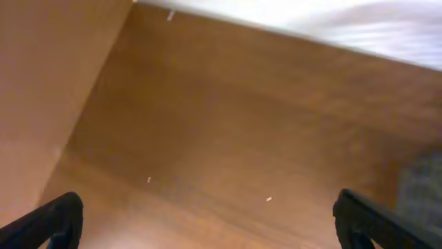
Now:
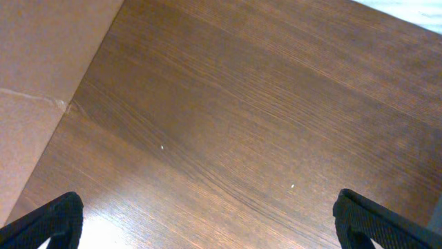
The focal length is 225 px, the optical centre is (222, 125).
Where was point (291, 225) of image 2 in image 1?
[272, 237]
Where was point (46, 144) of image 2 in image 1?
[44, 189]
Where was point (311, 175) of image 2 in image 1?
[284, 187]
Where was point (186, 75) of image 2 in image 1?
[165, 113]
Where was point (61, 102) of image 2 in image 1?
[56, 149]
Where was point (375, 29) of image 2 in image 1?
[318, 55]
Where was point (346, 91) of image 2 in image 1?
[303, 109]
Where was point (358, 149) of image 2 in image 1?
[321, 158]
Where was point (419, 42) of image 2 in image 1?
[355, 62]
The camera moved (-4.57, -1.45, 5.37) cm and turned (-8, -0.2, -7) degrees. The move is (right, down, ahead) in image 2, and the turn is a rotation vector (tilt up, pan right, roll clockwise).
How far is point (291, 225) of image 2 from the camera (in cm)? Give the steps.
Match in image 1: (272, 237)
Lens distortion: small
Corrected for the turn = (272, 237) rotated by (8, 0.2, 7) degrees = (259, 205)
Parallax in x = 259 - 291 = -32 px
Pixels from centre = 259 - 222 = 37 px
Depth = (focal length * move right - pixels from centre * move ahead) / parallax = (225 * (-4.57) - 37 * 5.37) / (-32) = (-1028.25 - 198.69) / (-32) = -1226.94 / (-32) = 38.3 cm
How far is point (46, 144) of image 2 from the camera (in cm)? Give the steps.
Match in image 1: (44, 189)
Lens distortion: small
Corrected for the turn = (44, 189) rotated by (8, 0.2, 7) degrees = (45, 135)
Parallax in y = 135 - 144 = -9 px, too small to triangulate
Depth by eye: about 45.5 cm
